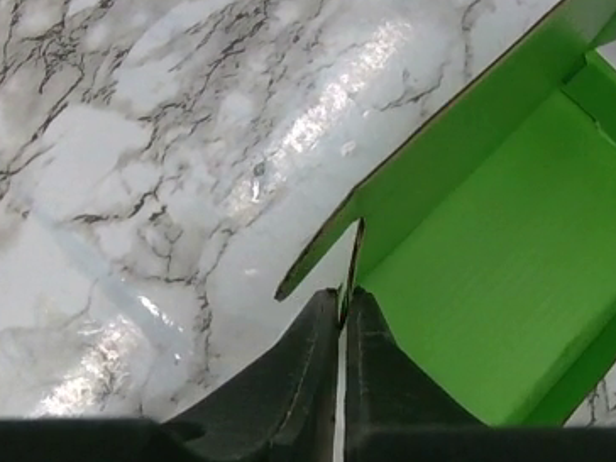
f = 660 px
Looking through the camera, point 308,159 is about 23.7 centimetres away.
The actual distance between point 308,159 and point 78,214 is close to 7.9 centimetres.
In camera coordinates, point 373,379 has a depth of 9.2 centimetres.
Point 378,141 has a depth from the camera of 24.2 centimetres.
The direct distance between point 373,379 and point 97,352 works out to 14.8 centimetres.
By my estimate, point 166,124 is 23.3 centimetres from the camera.
Measured from the camera, point 78,214 is 22.4 centimetres away.
